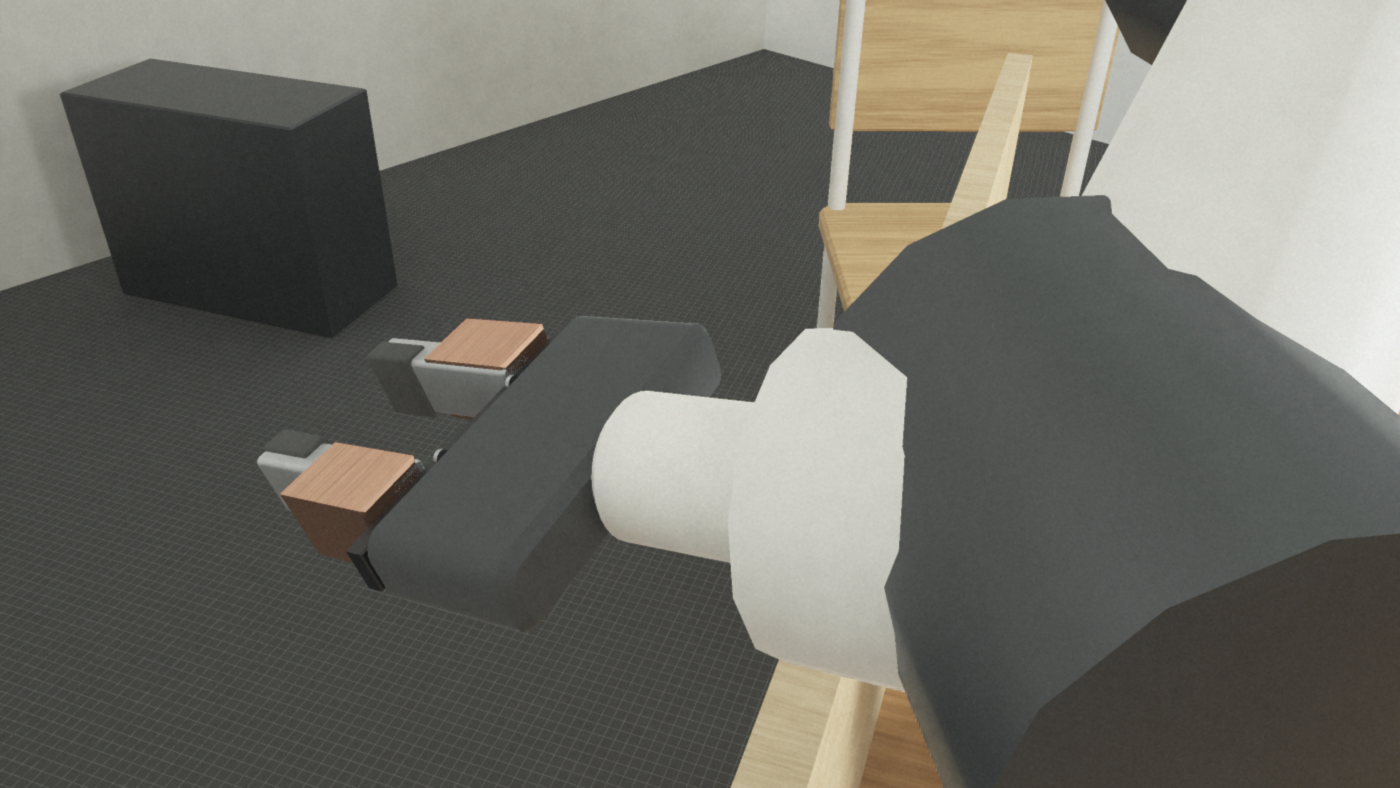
Pixel 951,19 is how far from pixel 232,13, in inches? around 70.7 inches
Pixel 314,427 is how far from pixel 670,333, in inches? around 72.3 inches
Pixel 560,433 is how far from pixel 1190,152, in inches? around 6.5 inches
Find the depth of pixel 670,333. (Unit: inches) around 12.3 inches
Is pixel 951,19 at a shallower depth than pixel 232,13? (Y/N) Y
How far does pixel 314,427 lie from the point of view of this shot, in inches? around 79.0 inches
What is the distance between the camera and pixel 560,433, in inches? around 11.3 inches
